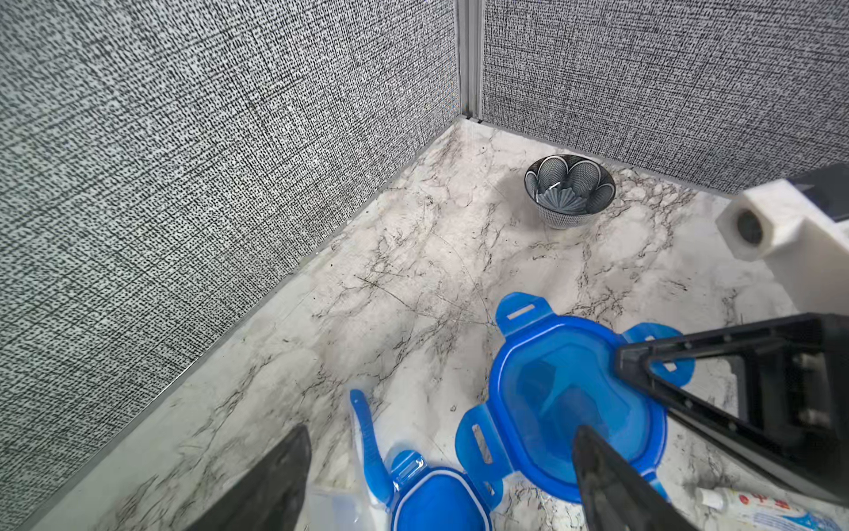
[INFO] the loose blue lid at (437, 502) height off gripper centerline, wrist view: 20.0 centimetres down
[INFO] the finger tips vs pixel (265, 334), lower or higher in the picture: lower
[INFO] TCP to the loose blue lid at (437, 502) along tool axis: 8.4 centimetres
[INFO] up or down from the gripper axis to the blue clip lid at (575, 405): down
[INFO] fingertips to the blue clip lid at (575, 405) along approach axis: 4.4 centimetres
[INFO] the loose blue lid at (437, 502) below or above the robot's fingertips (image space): below
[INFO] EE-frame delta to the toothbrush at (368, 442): 6.3 centimetres to the left, then 17.7 centimetres down, then 12.1 centimetres forward
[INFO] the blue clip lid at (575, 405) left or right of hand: right
